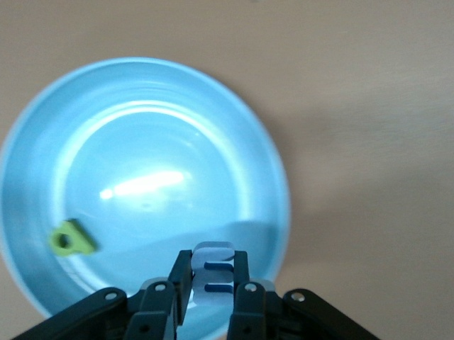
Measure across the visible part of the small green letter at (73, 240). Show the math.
Actual size ≈ 2.6 cm
Opposite edges: (56, 254), (85, 231)
Apparent size = √((85 - 56)² + (254 - 231)²) = 37 px
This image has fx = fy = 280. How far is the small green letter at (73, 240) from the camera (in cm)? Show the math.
Depth = focal length × actual size / apparent size = 280 × 2.6 / 37 = 19.7 cm
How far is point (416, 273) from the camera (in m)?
0.19
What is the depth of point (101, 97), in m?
0.19
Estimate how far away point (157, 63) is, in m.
0.17
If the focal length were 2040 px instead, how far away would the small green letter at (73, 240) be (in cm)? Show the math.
Depth = focal length × actual size / apparent size = 2040 × 2.6 / 37 = 143.4 cm
